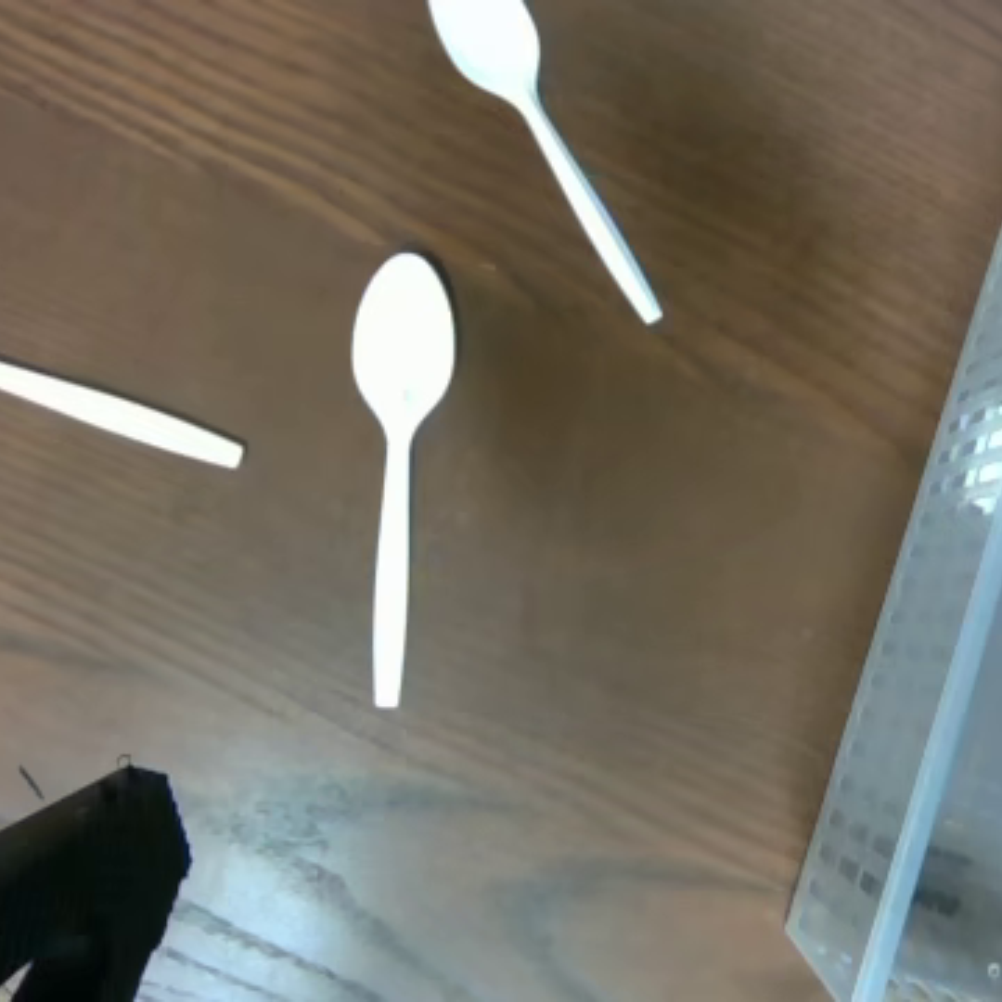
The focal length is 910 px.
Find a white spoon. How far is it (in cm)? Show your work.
Pixel: (402, 318)
Edge pixels: (404, 254), (404, 649)
Apparent span = 649 - 254 = 395 px
Real span ≈ 15.1 cm
Depth = focal length × real span / apparent span = 910 × 15.1 / 395 = 34.8 cm
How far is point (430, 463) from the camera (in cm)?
34.7
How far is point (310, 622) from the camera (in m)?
0.334
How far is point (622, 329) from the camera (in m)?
0.365
